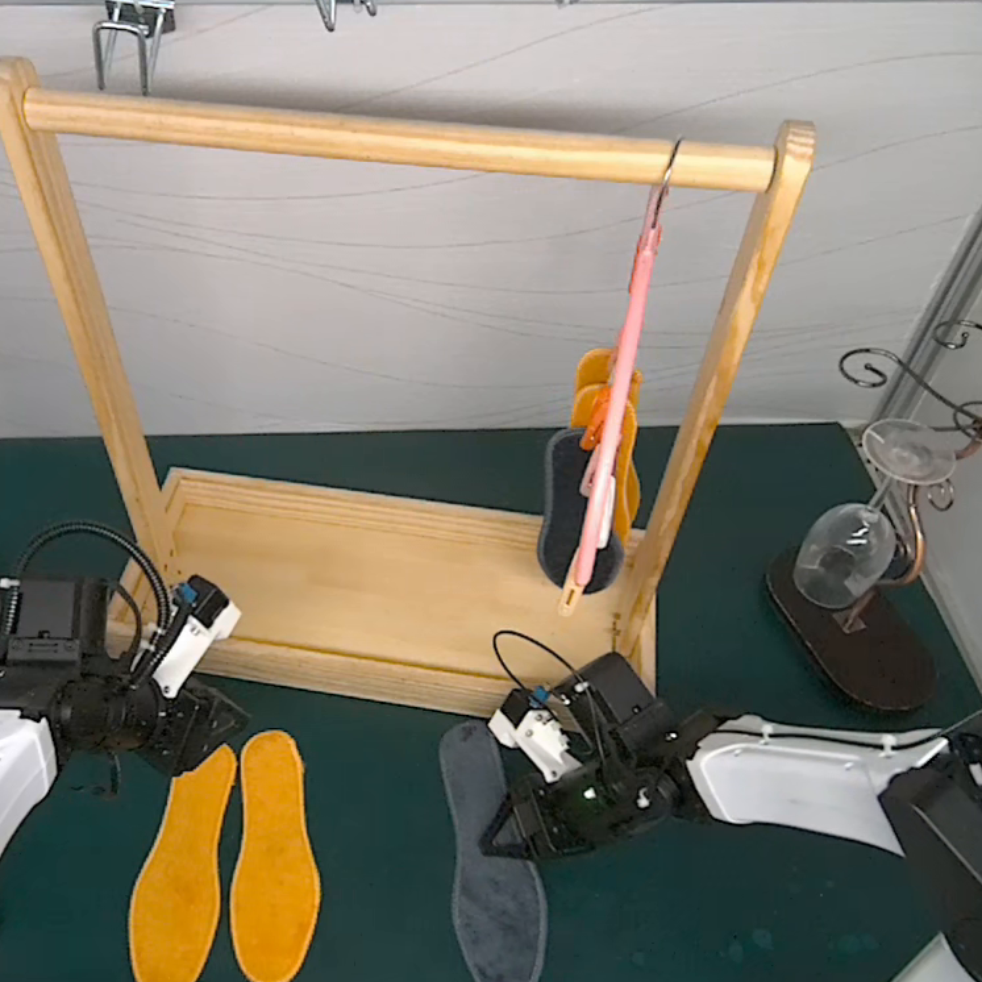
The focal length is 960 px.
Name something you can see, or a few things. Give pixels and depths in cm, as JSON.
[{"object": "wine glass", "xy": [844, 558], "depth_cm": 87.0}, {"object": "metal glass holder stand", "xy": [878, 650], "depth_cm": 102.6}]
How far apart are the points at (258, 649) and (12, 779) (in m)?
0.446
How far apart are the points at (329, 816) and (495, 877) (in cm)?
16.2
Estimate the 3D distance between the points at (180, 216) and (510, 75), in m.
0.373
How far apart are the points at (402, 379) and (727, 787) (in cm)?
70.1
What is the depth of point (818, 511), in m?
0.849
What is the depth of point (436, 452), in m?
1.222
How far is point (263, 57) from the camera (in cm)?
88.7
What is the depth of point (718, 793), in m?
0.660
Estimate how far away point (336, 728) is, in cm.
98.3
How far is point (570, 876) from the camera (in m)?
0.887
